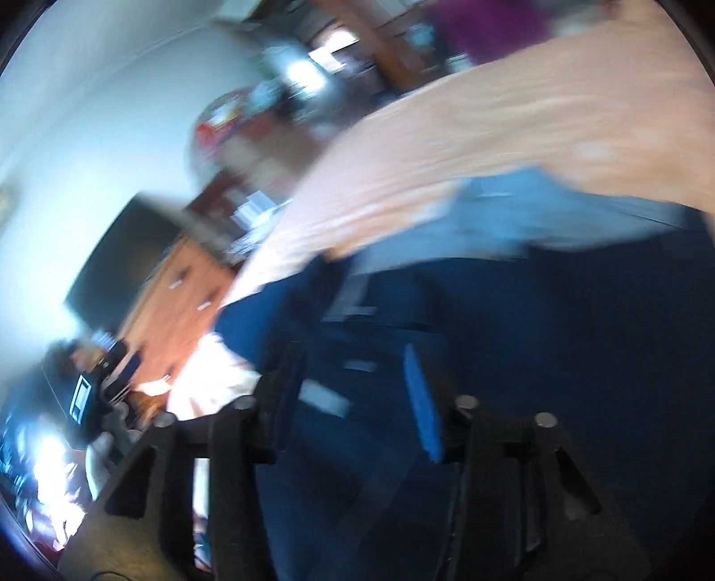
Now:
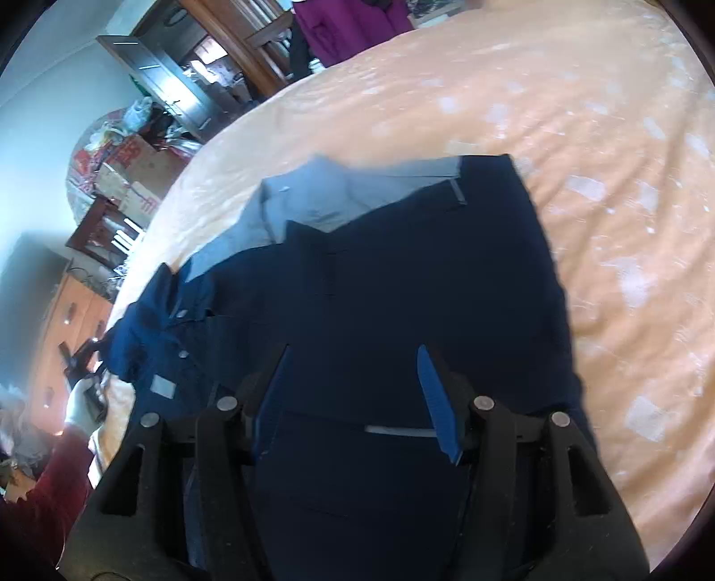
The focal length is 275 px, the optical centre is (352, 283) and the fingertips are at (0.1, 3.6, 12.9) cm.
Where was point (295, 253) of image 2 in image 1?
[537, 275]
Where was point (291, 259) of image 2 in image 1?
[533, 282]
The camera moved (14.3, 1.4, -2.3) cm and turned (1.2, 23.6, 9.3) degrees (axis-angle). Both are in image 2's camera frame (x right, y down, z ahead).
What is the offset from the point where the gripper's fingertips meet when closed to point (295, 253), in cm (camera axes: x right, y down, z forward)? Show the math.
Same point in image 1: (537, 275)
Lens distortion: too large to triangulate
Depth: about 30.0 cm
Right of the camera: about -6.4 cm
Down from the camera: about -3.4 cm
From the fingertips = (right, down, depth) - fingertips = (-6.4, -3.4, 30.0) - (0.1, 3.6, 12.9) = (-6.5, -7.0, 17.1) cm
Between the fingers? no
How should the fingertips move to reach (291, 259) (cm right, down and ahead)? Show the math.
Same point in image 1: (533, 282)
Lens distortion: too large to triangulate
Depth: about 29.9 cm
Right of the camera: about -6.8 cm
Down from the camera: about -2.7 cm
From the fingertips = (right, down, depth) - fingertips = (-6.8, -2.7, 29.9) - (0.1, 3.6, 12.9) = (-6.9, -6.3, 17.0) cm
Between the fingers? no
